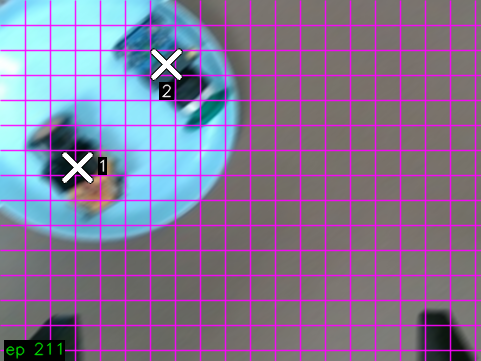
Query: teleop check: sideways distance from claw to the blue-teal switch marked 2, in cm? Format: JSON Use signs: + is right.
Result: {"right_cm": -6.9}
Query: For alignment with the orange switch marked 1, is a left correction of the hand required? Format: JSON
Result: {"result": true}
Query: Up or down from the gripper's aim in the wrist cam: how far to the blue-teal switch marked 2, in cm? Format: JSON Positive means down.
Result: {"down_cm": -7.2}
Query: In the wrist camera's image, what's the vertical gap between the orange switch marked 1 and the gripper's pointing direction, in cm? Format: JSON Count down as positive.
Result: {"down_cm": -0.4}
